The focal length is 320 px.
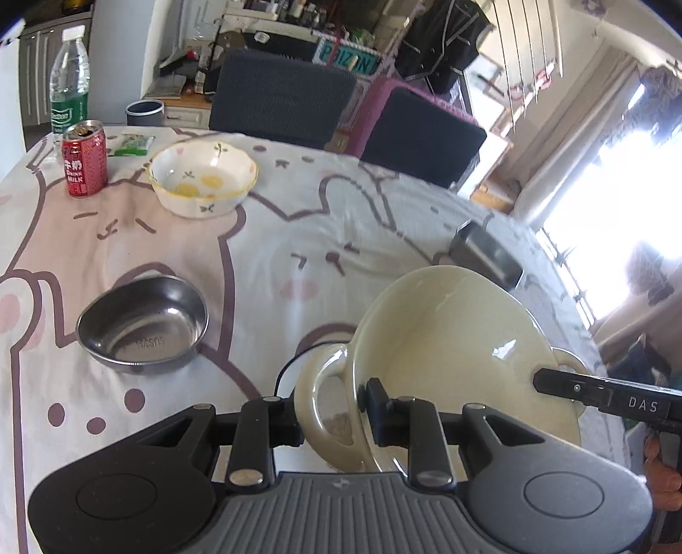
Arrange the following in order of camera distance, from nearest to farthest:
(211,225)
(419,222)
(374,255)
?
1. (211,225)
2. (374,255)
3. (419,222)

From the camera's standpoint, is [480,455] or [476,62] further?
[476,62]

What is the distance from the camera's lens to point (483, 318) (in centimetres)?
20.6

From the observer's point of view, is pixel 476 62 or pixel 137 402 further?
pixel 476 62

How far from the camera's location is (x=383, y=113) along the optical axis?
0.898 metres

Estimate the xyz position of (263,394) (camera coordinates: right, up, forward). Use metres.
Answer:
(-0.068, -0.075, 0.273)

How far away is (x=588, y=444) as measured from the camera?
1.291 feet

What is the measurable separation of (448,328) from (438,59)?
1.996 meters

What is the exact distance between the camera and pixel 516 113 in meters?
1.780

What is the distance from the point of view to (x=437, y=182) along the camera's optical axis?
1113mm

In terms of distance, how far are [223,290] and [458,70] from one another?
6.675 feet

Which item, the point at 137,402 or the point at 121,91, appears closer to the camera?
the point at 137,402

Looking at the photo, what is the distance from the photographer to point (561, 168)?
6.901 feet

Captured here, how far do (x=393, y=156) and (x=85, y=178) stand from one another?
3.227ft

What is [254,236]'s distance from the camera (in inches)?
14.83

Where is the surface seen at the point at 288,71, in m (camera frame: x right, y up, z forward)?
(-0.138, 0.651, 0.676)

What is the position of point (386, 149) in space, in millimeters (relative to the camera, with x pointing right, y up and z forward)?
(164, 569, 1010)

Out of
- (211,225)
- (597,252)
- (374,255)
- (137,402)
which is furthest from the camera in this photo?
(597,252)

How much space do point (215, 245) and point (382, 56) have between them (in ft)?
6.153

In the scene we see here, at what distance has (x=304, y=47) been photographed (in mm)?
1390

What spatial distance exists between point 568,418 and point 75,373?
0.400 m

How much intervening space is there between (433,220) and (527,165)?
290.0cm

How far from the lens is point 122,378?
227mm
